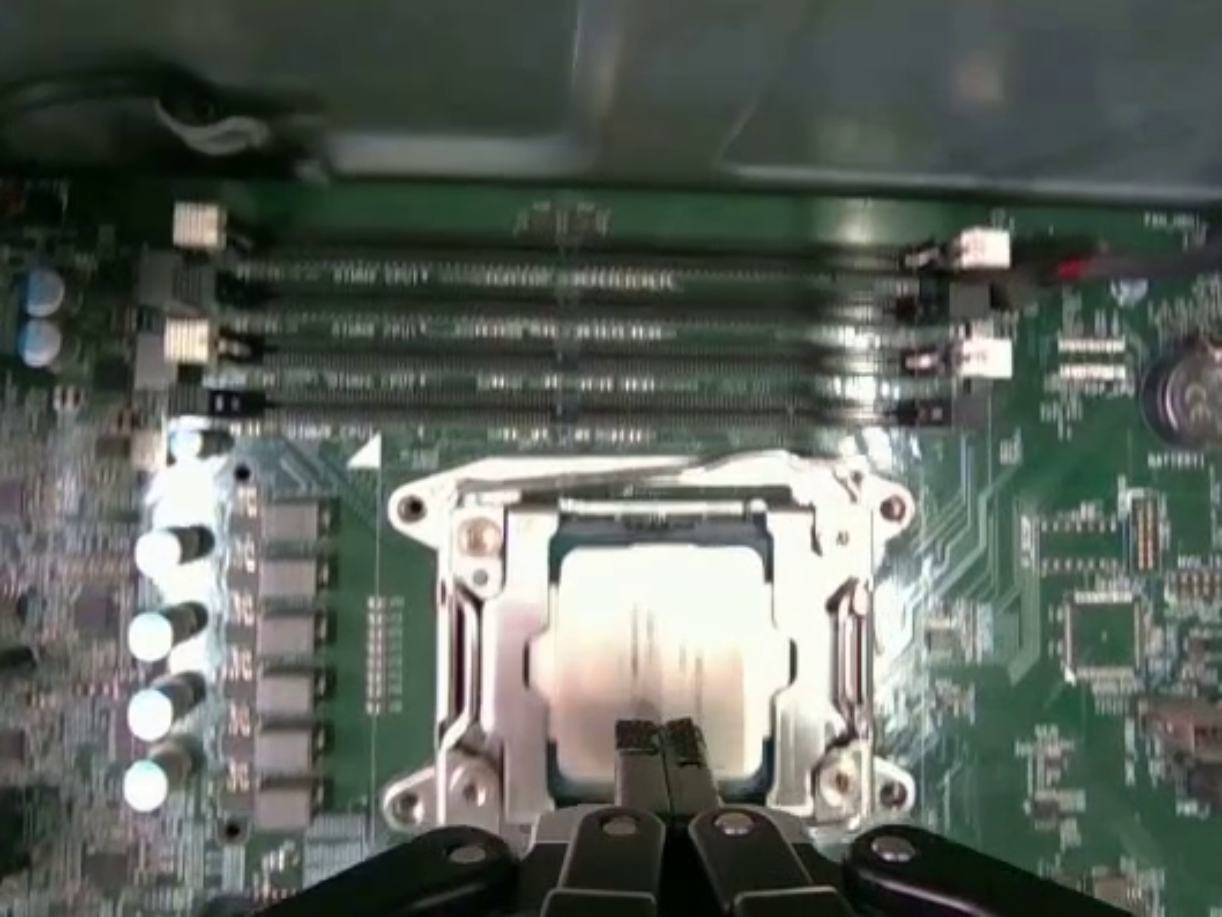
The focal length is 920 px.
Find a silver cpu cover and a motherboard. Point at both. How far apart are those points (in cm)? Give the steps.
Silver cpu cover: pixel (657, 587), depth: about 17.0 cm
Motherboard: pixel (308, 507), depth: about 16.6 cm
Offset across the image: about 6.6 cm
Depth offset = 17.0 - 16.6 = 0.4 cm
Distance = sqrt(offset across the image^2 + depth offset^2) = sqrt(6.6^2 + 0.4^2) = 6.6 cm
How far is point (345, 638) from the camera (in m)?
0.172
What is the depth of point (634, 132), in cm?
15.8
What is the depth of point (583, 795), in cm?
16.6
